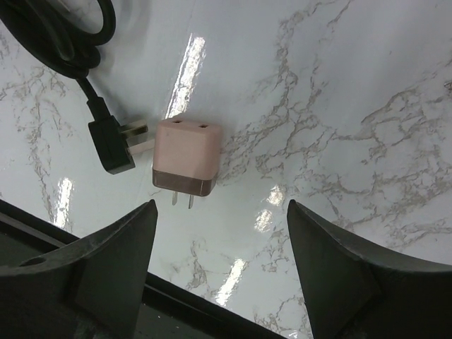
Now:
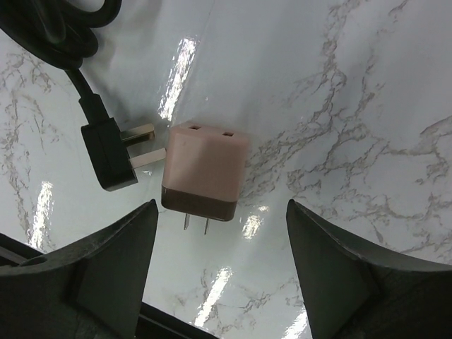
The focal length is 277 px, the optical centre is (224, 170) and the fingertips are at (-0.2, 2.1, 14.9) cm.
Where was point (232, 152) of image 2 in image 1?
[206, 140]
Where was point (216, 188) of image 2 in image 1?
[194, 169]
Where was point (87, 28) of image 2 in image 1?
[92, 46]
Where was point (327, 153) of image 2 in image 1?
[286, 140]
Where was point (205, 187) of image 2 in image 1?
[185, 168]
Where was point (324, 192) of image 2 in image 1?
[286, 173]
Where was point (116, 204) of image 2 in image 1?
[119, 185]
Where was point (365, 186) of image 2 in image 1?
[320, 166]
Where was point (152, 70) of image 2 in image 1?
[143, 75]
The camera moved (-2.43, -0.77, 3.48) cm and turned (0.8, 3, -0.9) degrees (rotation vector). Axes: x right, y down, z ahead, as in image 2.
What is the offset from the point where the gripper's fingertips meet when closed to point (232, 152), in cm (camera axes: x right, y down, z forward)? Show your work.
Match in image 1: (206, 140)
Lens distortion: small
Without the rotation = (206, 140) rotated by (-0.8, -3, 0.9) degrees = (192, 143)
Shift in x = 192 - 232 = -40 px
Pixels from centre = 192 - 224 = -32 px
Depth = (focal length × move right - pixels from centre × move ahead) / shift = (277 × (-2.43) - (-32) × 3.48) / (-40) = (-673.11 - (-111.36)) / (-40) = -561.75 / (-40) = 14.0 cm
Right of the camera = (x - centre x) × depth / focal length = (232 - 224) × 14.0 / 277 = 0.4 cm
Down from the camera = (y - centre y) × depth / focal length = (152 - 170) × 14.0 / 277 = -0.9 cm
Offset = (right, down, depth) - fingertips = (0.4, -0.9, 14.0) - (-0.2, 2.1, 14.9) = (0.6, -3.0, -0.9) cm
Between the fingers? no
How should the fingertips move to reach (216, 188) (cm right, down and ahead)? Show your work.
Match in image 1: (194, 169)
Lens distortion: small
Without the rotation = (194, 169) rotated by (-0.8, -3, 0.9) degrees = (179, 172)
Shift in x = 179 - 216 = -37 px
Pixels from centre = 179 - 224 = -45 px
Depth = (focal length × move right - pixels from centre × move ahead) / shift = (277 × (-2.43) - (-45) × 3.48) / (-37) = (-673.11 - (-156.6)) / (-37) = -516.51 / (-37) = 14.0 cm
Right of the camera = (x - centre x) × depth / focal length = (216 - 224) × 14.0 / 277 = -0.4 cm
Down from the camera = (y - centre y) × depth / focal length = (188 - 170) × 14.0 / 277 = 0.9 cm
Offset = (right, down, depth) - fingertips = (-0.4, 0.9, 14.0) - (-0.2, 2.1, 14.9) = (-0.2, -1.2, -0.9) cm
Between the fingers? maybe
